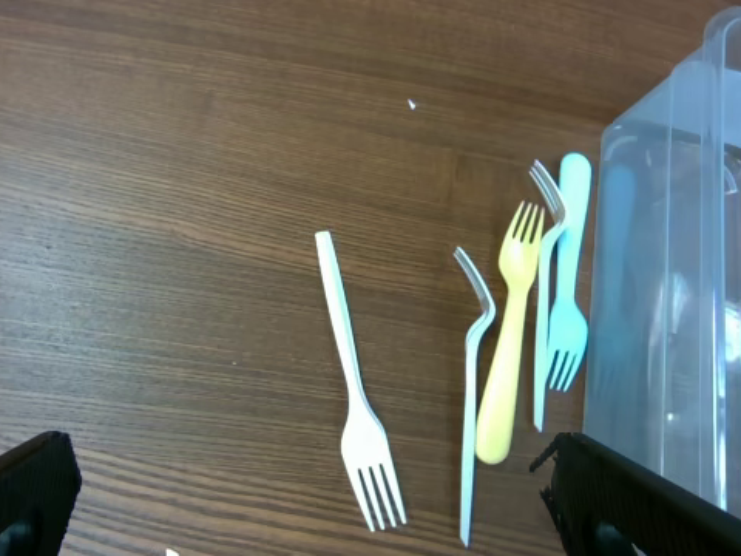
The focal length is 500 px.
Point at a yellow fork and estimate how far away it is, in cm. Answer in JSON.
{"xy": [521, 246], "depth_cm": 31.6}
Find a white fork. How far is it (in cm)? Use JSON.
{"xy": [366, 453], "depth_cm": 27.8}
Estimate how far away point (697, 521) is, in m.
0.062
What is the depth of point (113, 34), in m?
0.318
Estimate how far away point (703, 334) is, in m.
0.228
